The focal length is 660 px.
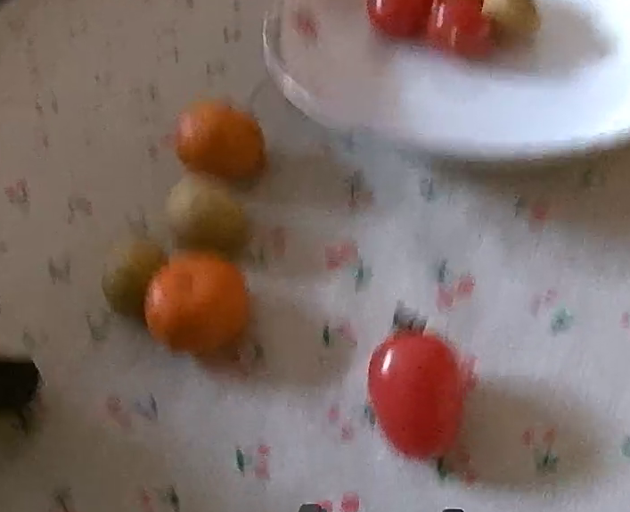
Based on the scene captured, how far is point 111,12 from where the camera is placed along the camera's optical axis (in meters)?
0.37

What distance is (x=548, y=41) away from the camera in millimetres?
282

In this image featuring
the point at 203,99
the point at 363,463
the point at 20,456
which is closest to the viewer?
the point at 363,463

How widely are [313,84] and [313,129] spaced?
2.2cm

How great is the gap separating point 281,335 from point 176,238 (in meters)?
0.05

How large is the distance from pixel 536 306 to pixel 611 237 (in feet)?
0.14

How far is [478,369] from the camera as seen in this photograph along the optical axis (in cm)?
20.1

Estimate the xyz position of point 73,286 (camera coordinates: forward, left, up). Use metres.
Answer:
(0.251, 0.095, -0.010)

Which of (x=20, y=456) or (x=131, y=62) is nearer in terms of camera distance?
(x=20, y=456)

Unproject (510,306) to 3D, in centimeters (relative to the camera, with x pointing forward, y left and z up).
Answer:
(21.2, -6.4, -1.6)

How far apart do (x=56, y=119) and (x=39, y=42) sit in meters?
0.09

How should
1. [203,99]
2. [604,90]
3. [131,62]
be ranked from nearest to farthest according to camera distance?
[604,90], [203,99], [131,62]

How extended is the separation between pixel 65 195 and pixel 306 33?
0.13 m

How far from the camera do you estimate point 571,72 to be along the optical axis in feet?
0.88

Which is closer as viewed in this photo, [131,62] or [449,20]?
[449,20]

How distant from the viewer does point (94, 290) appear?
0.25 metres

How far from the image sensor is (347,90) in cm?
27.3

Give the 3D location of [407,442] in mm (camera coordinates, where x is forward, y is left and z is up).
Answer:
(177, -25, -51)

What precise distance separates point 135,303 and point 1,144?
15.2 cm

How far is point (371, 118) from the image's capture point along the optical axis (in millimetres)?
262

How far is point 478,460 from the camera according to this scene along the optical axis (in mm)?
184

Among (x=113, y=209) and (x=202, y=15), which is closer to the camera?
(x=113, y=209)

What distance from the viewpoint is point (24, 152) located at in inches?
12.08
